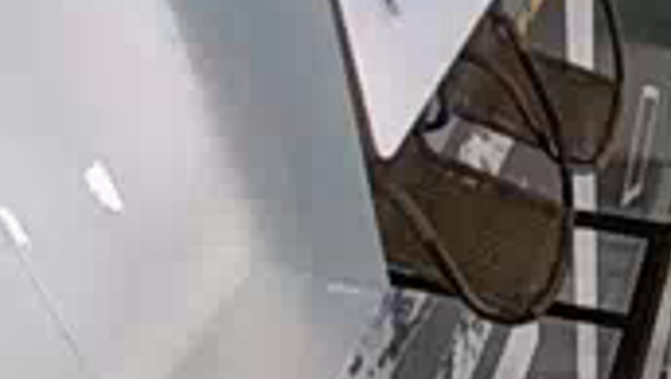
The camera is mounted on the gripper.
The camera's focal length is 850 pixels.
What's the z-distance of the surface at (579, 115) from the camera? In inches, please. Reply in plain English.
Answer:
The estimated depth of the surface at (579, 115) from the camera is 76.5 inches.
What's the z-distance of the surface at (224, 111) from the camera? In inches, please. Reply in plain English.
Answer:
The estimated depth of the surface at (224, 111) from the camera is 17.0 inches.
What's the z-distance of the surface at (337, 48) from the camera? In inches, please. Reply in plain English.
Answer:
The estimated depth of the surface at (337, 48) from the camera is 15.9 inches.
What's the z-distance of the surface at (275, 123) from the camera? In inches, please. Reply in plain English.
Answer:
The estimated depth of the surface at (275, 123) from the camera is 17.0 inches.
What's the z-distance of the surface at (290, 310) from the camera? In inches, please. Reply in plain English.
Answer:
The estimated depth of the surface at (290, 310) from the camera is 18.5 inches.
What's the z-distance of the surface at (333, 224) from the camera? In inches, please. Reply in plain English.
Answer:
The estimated depth of the surface at (333, 224) from the camera is 18.4 inches.
